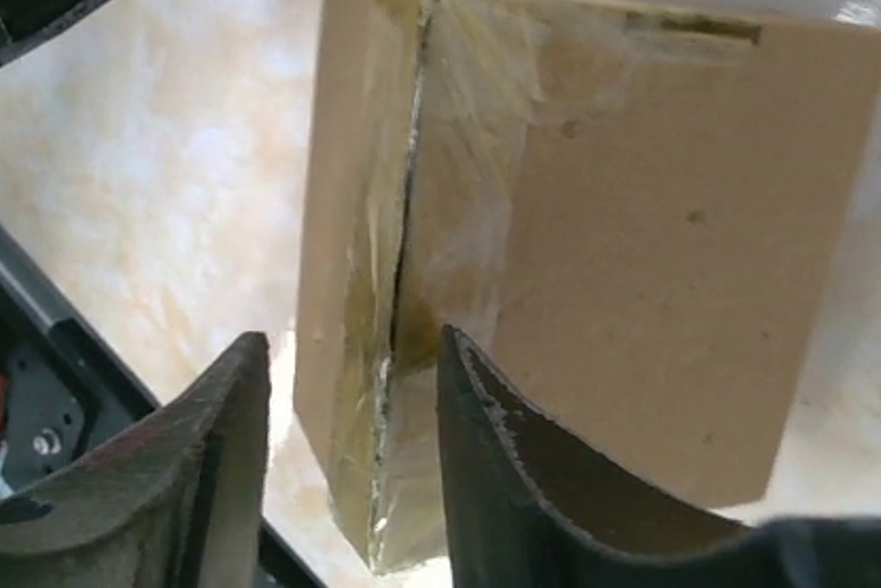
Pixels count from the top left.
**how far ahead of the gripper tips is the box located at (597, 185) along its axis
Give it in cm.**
2.6 centimeters.

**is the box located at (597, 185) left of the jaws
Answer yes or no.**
No.

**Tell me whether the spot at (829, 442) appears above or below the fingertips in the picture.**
Below.

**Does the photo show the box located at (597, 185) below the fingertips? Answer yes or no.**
No.

